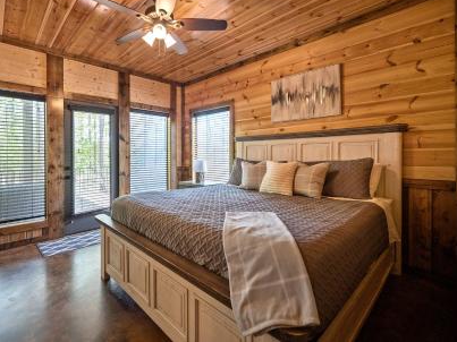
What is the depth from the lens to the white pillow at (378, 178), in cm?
243.4
